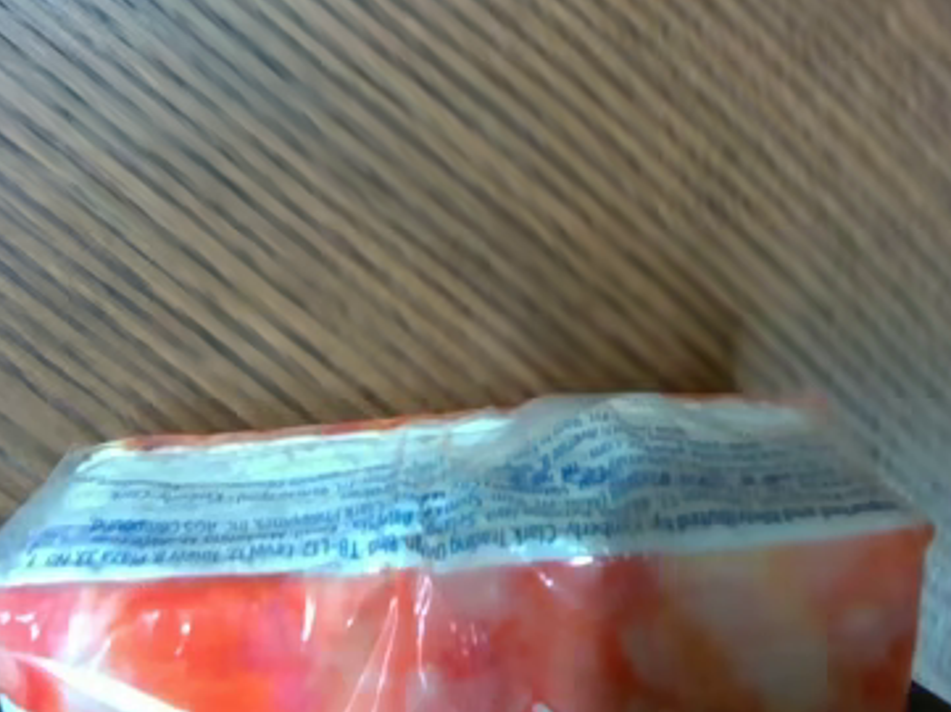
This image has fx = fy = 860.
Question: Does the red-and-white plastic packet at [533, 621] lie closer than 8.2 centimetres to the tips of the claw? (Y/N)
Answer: Y

